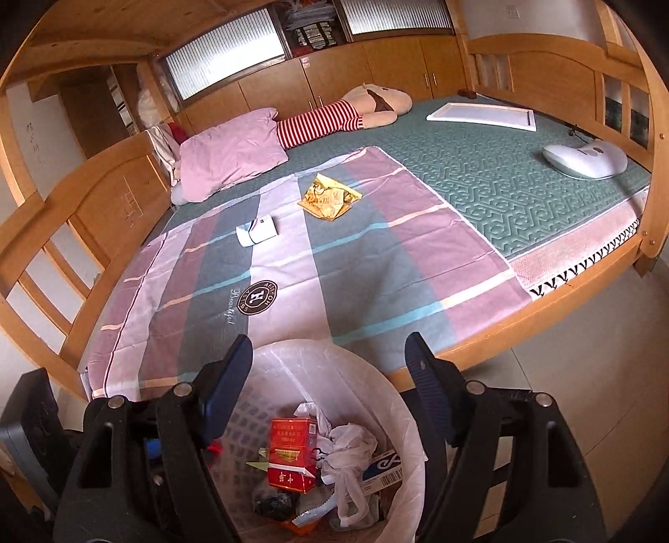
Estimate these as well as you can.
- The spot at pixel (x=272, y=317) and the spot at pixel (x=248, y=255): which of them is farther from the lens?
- The spot at pixel (x=248, y=255) is the farther one.
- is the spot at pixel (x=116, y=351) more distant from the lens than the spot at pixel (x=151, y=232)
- No
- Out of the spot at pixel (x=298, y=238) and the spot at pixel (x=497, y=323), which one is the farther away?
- I'd go with the spot at pixel (x=298, y=238).
